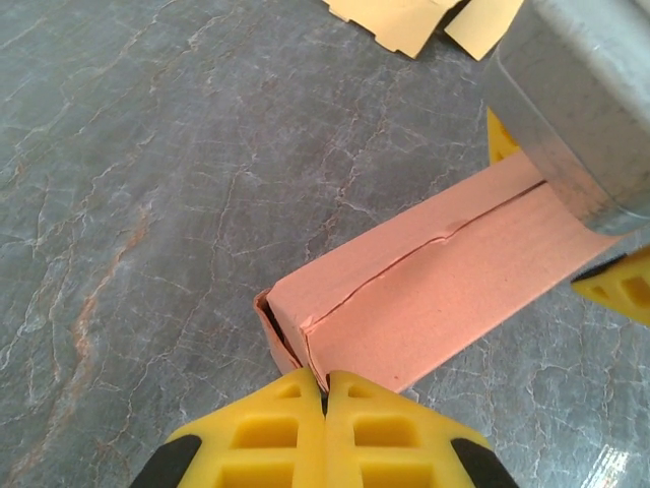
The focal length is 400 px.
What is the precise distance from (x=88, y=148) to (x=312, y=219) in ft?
0.48

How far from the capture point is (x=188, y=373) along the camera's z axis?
0.639 ft

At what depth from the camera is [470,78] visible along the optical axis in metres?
0.29

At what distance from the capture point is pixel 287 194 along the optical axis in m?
0.24

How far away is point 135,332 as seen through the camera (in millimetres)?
202

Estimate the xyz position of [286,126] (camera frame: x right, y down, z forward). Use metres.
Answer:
(-0.022, -0.078, 0.262)

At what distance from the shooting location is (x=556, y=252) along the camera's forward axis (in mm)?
122

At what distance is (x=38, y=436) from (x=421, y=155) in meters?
0.25

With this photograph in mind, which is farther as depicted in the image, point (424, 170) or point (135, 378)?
point (424, 170)

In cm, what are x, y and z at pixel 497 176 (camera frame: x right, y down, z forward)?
(5.8, -2.2, 13.0)

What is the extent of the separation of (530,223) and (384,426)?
0.09 meters

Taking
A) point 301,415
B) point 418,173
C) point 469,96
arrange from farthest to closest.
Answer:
point 469,96 > point 418,173 > point 301,415

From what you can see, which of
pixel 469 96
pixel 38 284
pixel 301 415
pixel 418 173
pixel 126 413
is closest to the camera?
pixel 301 415

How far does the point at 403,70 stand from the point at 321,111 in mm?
73

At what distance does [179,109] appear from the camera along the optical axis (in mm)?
264

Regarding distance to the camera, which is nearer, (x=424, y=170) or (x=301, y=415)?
(x=301, y=415)

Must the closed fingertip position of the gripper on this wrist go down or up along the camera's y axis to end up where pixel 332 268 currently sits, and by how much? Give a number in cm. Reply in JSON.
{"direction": "up", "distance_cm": 2.8}

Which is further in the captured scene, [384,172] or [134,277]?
[384,172]

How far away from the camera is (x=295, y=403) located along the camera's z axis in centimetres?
7.4

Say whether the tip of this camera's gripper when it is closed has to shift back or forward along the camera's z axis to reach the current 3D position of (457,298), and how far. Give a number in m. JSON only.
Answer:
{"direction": "forward", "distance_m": 0.019}

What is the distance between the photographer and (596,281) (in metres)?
0.14

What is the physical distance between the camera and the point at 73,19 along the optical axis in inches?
11.65

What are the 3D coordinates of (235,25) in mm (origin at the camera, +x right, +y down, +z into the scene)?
(-64, -166, 300)

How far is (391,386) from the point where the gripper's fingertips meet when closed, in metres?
0.02

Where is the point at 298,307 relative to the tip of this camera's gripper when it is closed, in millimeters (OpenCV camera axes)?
(-7, -19, 9)

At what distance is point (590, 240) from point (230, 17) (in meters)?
0.29

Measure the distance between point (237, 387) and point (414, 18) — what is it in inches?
10.67
